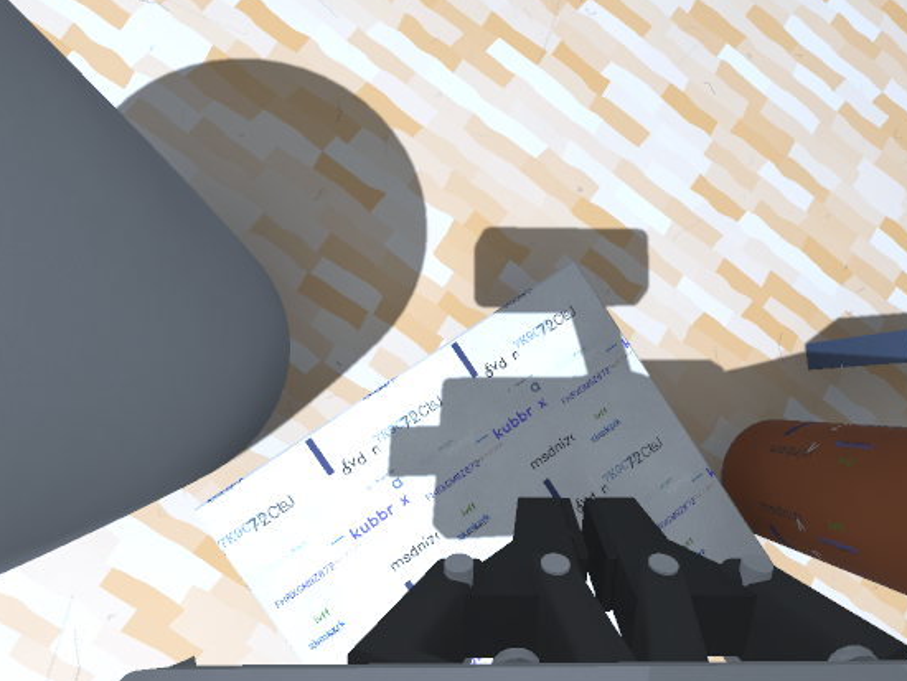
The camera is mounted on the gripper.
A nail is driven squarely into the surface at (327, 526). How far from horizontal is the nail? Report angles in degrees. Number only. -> 90
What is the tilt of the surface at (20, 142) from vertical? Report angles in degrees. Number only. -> 0
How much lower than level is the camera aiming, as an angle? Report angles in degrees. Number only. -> 82
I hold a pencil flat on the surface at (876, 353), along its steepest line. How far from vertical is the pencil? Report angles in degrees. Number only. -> 0
